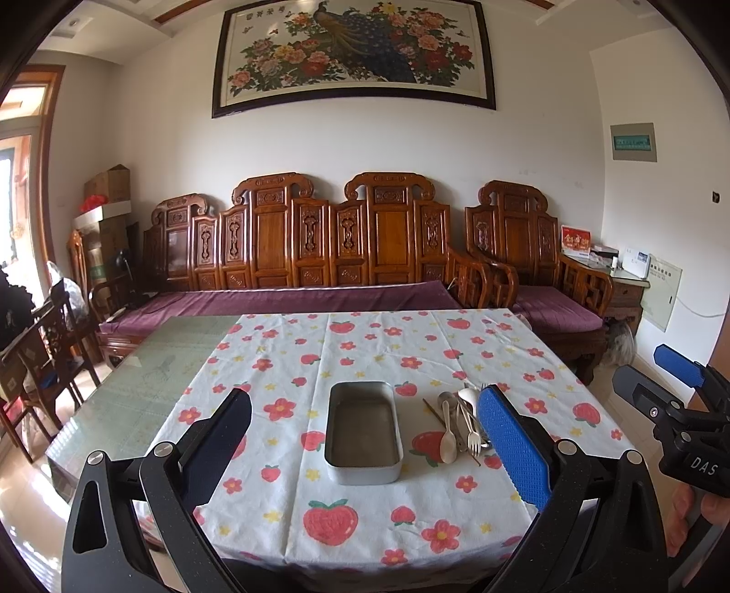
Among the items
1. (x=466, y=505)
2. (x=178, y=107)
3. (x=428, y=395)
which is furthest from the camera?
(x=178, y=107)

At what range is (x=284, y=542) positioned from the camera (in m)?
0.28

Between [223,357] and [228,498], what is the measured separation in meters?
0.45

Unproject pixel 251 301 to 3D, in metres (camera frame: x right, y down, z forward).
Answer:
(-0.596, -0.046, 1.394)

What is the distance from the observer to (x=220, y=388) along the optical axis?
59.8 centimetres

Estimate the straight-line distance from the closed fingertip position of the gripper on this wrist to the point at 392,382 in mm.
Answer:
526

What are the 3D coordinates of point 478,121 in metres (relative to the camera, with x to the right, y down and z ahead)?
(0.711, -1.175, 1.350)

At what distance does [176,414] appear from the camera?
497 millimetres

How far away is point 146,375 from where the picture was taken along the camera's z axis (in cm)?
61.6

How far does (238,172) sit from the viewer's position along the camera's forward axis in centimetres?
148.3

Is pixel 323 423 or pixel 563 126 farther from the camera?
pixel 563 126

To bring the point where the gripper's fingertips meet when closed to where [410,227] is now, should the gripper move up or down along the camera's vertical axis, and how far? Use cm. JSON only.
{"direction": "up", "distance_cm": 51.0}

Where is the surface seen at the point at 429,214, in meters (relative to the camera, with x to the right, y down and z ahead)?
(0.375, -0.556, 1.534)

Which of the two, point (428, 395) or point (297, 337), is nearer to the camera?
point (428, 395)

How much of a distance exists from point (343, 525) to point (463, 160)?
179.0 centimetres

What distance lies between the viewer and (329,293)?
1479 millimetres

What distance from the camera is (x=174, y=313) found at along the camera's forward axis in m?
1.26

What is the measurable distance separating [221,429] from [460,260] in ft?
4.54

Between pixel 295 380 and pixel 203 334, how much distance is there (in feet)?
1.48

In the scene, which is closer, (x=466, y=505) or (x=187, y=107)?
(x=466, y=505)

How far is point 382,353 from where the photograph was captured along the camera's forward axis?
2.452ft

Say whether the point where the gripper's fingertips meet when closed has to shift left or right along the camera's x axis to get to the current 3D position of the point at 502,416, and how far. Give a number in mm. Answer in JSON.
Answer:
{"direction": "right", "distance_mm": 51}

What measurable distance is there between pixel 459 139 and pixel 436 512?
1.78 meters

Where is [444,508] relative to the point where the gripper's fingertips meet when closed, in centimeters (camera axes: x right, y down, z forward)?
(12.1, 26.5, 20.4)

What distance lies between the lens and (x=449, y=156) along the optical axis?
1456 millimetres

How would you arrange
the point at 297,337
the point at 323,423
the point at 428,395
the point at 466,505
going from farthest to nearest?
the point at 297,337, the point at 428,395, the point at 323,423, the point at 466,505

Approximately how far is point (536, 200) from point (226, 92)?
84.63 inches
